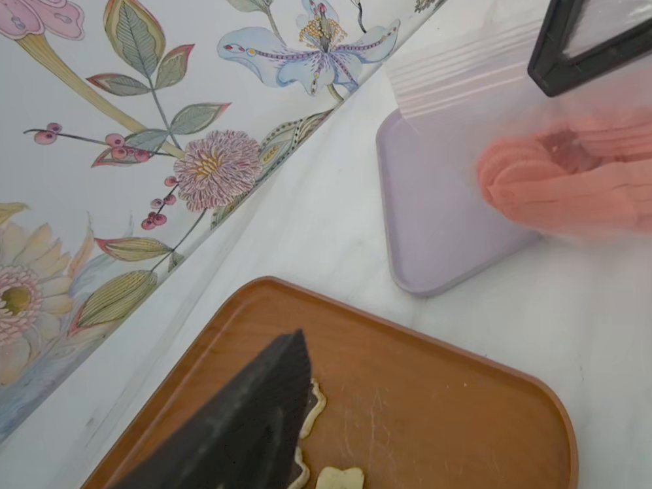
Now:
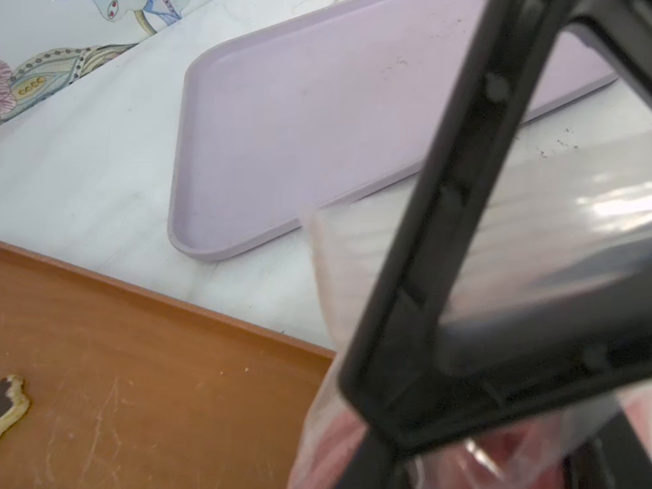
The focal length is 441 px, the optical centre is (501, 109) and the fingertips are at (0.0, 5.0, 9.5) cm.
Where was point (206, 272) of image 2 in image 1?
[420, 306]
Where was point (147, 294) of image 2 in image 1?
[385, 322]
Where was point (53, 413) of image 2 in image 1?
[342, 408]
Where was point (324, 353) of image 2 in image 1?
[521, 375]
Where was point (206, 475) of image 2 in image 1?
[452, 463]
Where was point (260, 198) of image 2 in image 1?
[451, 242]
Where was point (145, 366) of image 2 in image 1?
[394, 377]
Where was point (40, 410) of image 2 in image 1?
[334, 405]
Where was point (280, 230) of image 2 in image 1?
[471, 271]
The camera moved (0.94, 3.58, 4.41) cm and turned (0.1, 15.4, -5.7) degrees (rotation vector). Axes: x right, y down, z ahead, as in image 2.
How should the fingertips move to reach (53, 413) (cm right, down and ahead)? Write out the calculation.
Same point in image 1: (342, 408)
Lens distortion: small
Corrected for the turn = (342, 408) rotated by (-0.1, -15.4, 5.7) degrees = (153, 431)
Shift in x = 153 - 53 = 100 px
Pixels from centre = 153 - 501 = -348 px
Depth = (focal length * move right - pixels from centre * move ahead) / shift = (441 * 0.94 - (-348) * 4.41) / 100 = (414.54 - (-1534.68)) / 100 = 1949.22 / 100 = 19.5 cm
Right of the camera: about -19.9 cm
Down from the camera: about 12.7 cm
Offset = (right, down, depth) - fingertips = (-19.9, 12.7, 19.5) - (0.0, 5.0, 9.5) = (-19.9, 7.7, 10.0) cm
Between the fingers? no
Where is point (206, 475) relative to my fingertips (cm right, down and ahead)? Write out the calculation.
Same point in image 1: (452, 463)
Lens distortion: small
Corrected for the turn = (452, 463) rotated by (-0.1, -15.4, 5.7) degrees = (286, 480)
Shift in x = 286 - 206 = 80 px
Pixels from centre = 286 - 501 = -215 px
Depth = (focal length * move right - pixels from centre * move ahead) / shift = (441 * 0.94 - (-215) * 4.41) / 80 = (414.54 - (-948.15)) / 80 = 1362.69 / 80 = 17.0 cm
Right of the camera: about -11.4 cm
Down from the camera: about 13.2 cm
Offset = (right, down, depth) - fingertips = (-11.4, 13.2, 17.0) - (0.0, 5.0, 9.5) = (-11.4, 8.2, 7.5) cm
Between the fingers? no
